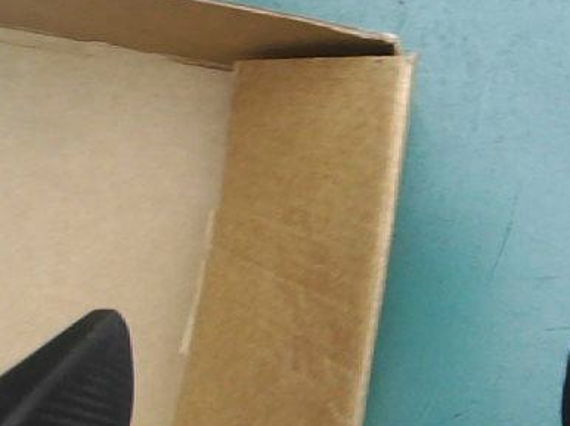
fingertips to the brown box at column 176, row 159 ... 21.3 cm.
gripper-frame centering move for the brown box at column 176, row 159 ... Left 7.4 cm / down 3.4 cm.
